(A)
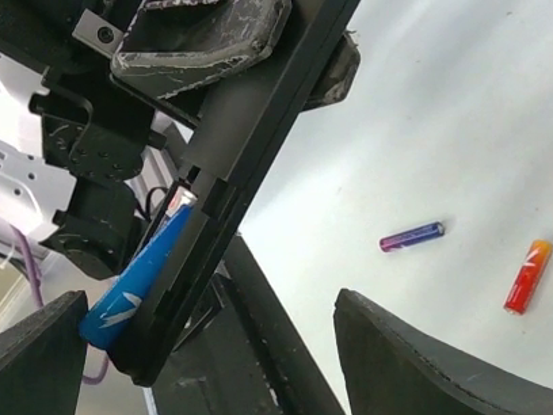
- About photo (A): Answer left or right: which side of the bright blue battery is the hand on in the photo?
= right
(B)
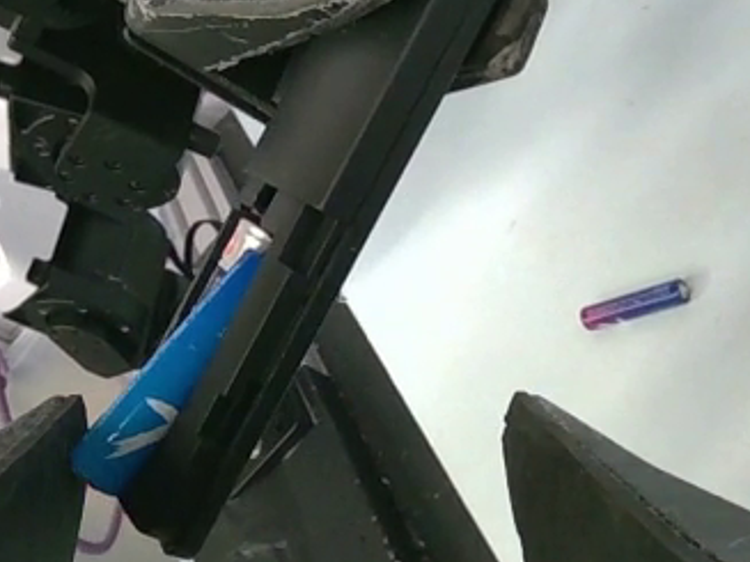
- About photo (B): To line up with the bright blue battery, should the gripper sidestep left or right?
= left
